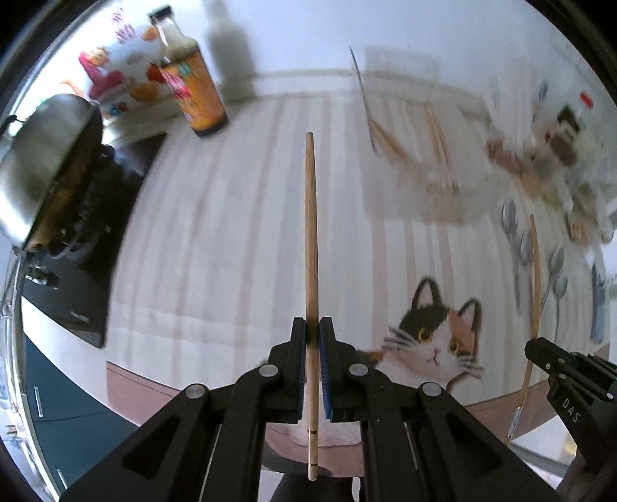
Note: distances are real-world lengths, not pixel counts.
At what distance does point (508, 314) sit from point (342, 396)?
28.1 cm

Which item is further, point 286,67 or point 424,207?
point 286,67

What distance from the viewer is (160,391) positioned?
0.697ft

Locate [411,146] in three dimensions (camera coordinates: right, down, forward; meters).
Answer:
(0.145, -0.168, 0.292)

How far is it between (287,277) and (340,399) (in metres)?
0.186

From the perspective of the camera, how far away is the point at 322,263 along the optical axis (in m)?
0.250

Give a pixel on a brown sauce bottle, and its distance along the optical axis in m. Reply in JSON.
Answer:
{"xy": [193, 93], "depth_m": 0.238}

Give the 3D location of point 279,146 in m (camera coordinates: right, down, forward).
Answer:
(-0.045, -0.163, 0.303)

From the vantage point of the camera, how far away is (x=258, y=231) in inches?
10.45

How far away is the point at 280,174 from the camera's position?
28.7 cm

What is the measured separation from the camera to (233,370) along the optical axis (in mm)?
221

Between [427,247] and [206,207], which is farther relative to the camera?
[206,207]

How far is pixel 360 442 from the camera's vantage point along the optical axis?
0.189 meters

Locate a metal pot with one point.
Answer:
[42,155]

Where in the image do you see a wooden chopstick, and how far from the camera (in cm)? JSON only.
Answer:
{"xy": [311, 239], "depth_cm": 12.8}

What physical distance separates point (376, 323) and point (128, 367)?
0.319 m

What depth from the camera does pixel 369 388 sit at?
0.066 metres

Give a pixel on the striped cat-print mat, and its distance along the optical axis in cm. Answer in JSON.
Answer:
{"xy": [216, 247], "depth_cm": 26.3}

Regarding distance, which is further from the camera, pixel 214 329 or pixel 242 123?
pixel 242 123

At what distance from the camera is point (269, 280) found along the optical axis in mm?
248

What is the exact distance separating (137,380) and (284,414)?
0.943 feet
